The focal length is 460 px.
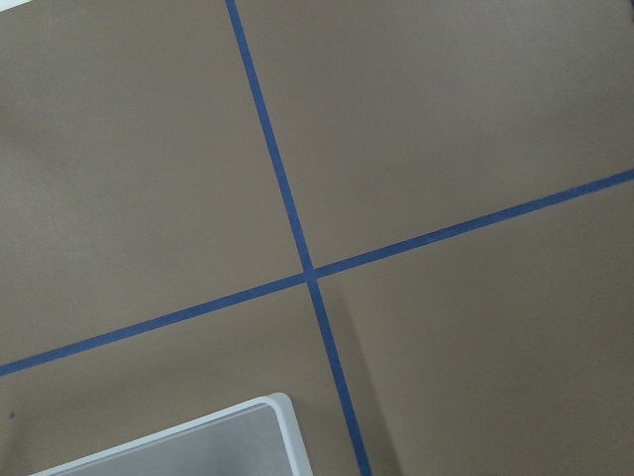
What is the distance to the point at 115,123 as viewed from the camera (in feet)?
1.61

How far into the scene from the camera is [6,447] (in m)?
0.44

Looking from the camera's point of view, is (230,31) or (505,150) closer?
(505,150)

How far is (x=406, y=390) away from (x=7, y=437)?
0.39 metres

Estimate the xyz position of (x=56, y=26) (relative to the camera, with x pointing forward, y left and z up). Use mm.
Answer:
(518, 294, 242)

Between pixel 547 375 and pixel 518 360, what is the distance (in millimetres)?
28

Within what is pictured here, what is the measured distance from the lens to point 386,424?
0.42 meters

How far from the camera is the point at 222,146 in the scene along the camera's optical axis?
0.48 metres

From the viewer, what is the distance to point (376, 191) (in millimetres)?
457

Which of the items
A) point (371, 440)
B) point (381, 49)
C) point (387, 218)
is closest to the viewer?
point (371, 440)

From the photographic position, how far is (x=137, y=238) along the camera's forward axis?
0.47 meters

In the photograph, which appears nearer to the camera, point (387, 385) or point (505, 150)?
point (387, 385)

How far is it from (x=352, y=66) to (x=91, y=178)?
297 millimetres

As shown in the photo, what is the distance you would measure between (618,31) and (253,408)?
522 millimetres

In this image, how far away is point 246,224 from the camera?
1.514 ft

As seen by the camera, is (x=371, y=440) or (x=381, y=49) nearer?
(x=371, y=440)

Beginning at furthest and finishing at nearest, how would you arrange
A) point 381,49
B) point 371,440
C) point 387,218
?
point 381,49 → point 387,218 → point 371,440

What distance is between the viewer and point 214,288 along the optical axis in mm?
452

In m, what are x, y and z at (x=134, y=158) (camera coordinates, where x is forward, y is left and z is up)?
(0.483, 0.192, 0.087)

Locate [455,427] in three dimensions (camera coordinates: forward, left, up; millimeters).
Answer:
(413, -123, -168)

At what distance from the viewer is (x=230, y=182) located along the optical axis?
470mm

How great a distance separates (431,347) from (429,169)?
0.17 metres

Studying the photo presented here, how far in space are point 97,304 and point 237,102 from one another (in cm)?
25.0
